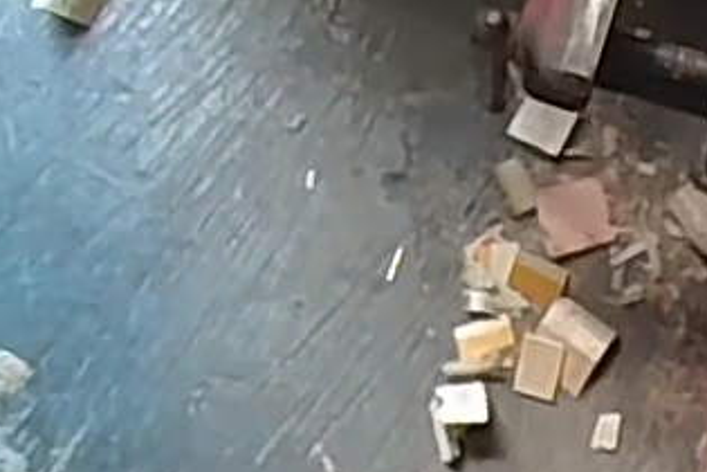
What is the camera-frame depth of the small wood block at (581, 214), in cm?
58.2
